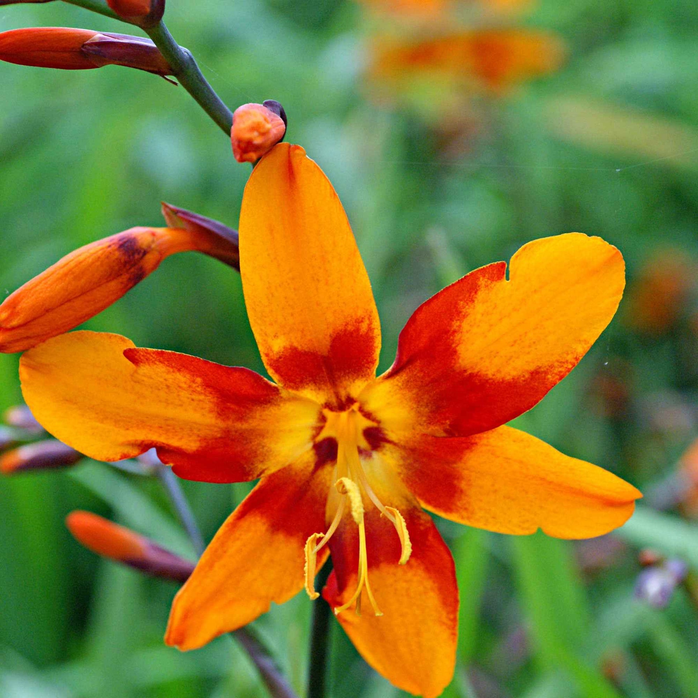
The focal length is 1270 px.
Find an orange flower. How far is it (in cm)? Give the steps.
Position in the image: (470, 57)
Endpoints: (372, 60), (562, 54)
Apparent size = sqrt((562 - 372)**2 + (60 - 54)**2) = 190 px
Physical size ~ 5.9 cm
Distance = focal length * physical size / apparent size = 1270 * 5.9 / 190 = 39.4 cm
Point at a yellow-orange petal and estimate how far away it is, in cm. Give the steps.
Position in the image: (164, 407)
Endpoints: (19, 373), (310, 440)
Apparent size = sqrt((310 - 19)**2 + (440 - 373)**2) = 299 px
Physical size ~ 3.4 cm
Distance = focal length * physical size / apparent size = 1270 * 3.4 / 299 = 14.4 cm
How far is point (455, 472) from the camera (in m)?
0.15
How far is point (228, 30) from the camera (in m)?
0.44
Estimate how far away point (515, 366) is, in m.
0.14
